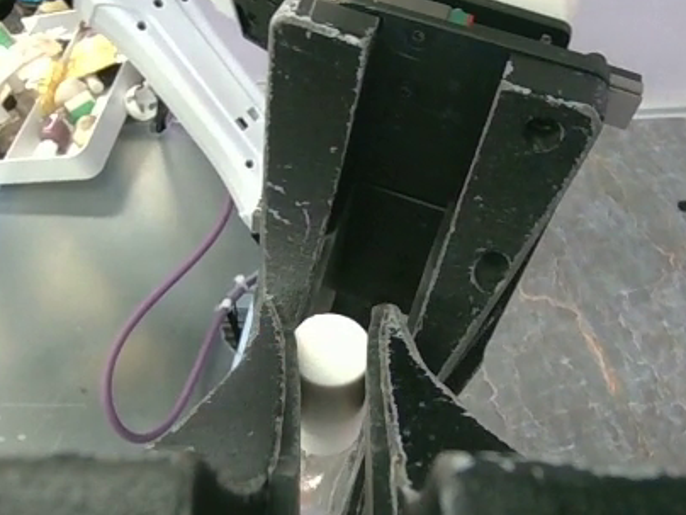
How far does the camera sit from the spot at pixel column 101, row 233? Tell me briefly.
Around 74.2 cm.
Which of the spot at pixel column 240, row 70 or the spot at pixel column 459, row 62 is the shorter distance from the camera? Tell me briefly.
the spot at pixel column 459, row 62
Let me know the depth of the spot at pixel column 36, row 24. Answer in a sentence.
That's 94.3 cm.
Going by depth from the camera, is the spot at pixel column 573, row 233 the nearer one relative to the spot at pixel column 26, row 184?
yes
